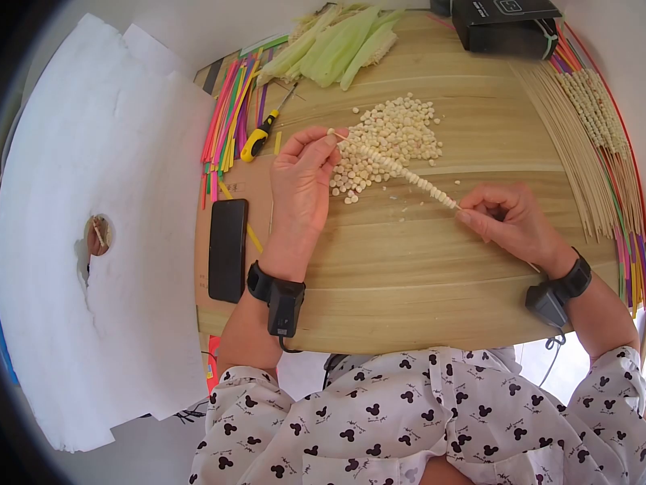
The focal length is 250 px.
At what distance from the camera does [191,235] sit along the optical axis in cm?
40.9

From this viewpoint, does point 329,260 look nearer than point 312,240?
No

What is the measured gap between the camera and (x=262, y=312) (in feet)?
0.938

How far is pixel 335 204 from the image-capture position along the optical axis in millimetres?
328

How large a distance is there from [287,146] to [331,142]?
0.188ft

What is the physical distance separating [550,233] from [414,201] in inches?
6.92

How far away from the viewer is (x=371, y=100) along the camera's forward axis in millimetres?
321

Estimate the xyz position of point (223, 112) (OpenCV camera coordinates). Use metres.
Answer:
(-0.201, -0.245, 0.404)

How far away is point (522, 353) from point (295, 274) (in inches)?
43.94

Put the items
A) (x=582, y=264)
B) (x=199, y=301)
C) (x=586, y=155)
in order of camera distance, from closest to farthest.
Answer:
(x=582, y=264), (x=586, y=155), (x=199, y=301)

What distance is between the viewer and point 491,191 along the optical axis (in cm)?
19.7

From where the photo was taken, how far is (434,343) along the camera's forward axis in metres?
0.269

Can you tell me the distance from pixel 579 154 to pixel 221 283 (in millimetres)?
599

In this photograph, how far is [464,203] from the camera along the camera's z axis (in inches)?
8.99

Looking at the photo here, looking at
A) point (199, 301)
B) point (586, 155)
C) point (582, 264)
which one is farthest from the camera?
point (199, 301)

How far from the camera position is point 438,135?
0.932 feet

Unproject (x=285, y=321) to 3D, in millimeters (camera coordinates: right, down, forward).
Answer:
(-42, 82, 250)

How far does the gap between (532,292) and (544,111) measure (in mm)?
276

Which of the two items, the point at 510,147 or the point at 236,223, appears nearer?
the point at 510,147

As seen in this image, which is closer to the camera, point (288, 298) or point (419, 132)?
point (288, 298)

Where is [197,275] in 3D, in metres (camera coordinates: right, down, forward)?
(-0.228, 0.059, 0.402)

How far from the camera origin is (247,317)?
0.944 feet

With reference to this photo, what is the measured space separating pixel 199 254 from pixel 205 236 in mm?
37
